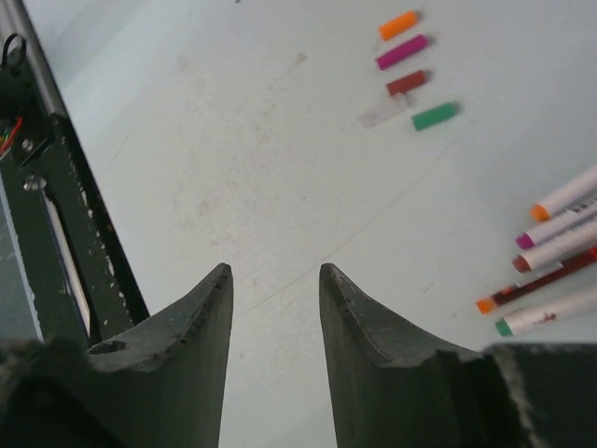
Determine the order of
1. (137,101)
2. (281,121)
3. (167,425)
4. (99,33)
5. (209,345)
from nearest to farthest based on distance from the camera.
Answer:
(167,425), (209,345), (281,121), (137,101), (99,33)

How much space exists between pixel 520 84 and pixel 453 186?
0.089 meters

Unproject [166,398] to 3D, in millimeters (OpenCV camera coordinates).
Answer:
(-21, 27, 62)

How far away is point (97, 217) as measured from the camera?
17.69 inches

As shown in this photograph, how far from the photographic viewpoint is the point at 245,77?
40.5 centimetres

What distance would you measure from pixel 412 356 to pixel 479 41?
32.7cm

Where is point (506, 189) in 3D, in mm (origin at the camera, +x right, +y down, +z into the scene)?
(148, -25, 294)

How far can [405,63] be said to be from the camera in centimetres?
34.3

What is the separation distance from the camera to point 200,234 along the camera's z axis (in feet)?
1.272

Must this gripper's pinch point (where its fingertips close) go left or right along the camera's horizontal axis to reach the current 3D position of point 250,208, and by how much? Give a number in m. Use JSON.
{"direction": "left", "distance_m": 0.036}

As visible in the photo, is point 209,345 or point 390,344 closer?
point 390,344

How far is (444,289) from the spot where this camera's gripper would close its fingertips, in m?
0.188

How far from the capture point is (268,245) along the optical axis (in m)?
0.357

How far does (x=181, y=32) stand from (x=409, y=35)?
261 mm

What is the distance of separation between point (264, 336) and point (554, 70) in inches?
11.83

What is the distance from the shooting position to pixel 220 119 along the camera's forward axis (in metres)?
0.407

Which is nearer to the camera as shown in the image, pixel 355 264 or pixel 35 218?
pixel 355 264

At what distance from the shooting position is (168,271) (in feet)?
1.290

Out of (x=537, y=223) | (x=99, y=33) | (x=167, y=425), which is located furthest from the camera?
(x=99, y=33)

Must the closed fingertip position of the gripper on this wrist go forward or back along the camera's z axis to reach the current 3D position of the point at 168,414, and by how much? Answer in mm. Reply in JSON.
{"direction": "back", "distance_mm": 86}

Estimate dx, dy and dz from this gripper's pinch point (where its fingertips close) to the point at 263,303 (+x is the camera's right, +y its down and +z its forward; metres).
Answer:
(-0.022, 0.051, 0.198)

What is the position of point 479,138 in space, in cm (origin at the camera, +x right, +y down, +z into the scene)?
(13.6, -6.4, 30.8)

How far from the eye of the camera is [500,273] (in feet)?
0.933

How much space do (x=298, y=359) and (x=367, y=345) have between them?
0.863 ft

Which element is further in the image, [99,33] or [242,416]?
[99,33]

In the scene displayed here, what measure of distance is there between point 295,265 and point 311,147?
106 millimetres

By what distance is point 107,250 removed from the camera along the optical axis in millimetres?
429
